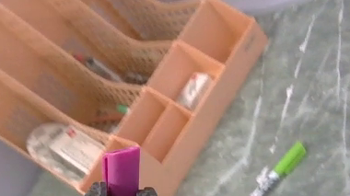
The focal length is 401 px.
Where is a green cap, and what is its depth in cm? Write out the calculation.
Position in the image: (290, 158)
Endpoints: (278, 174), (303, 146)
Size in pixels = √((303 − 278)² + (174 − 146)²) = 38 px
Physical size ≈ 4.0 cm
Distance = focal length × physical size ÷ size in pixels = 401 × 4.0 ÷ 38 = 42.2 cm
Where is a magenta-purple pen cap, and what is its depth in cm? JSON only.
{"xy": [121, 170], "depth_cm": 14.4}
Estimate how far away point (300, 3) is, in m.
0.572
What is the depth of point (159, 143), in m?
0.521
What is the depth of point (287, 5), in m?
0.589
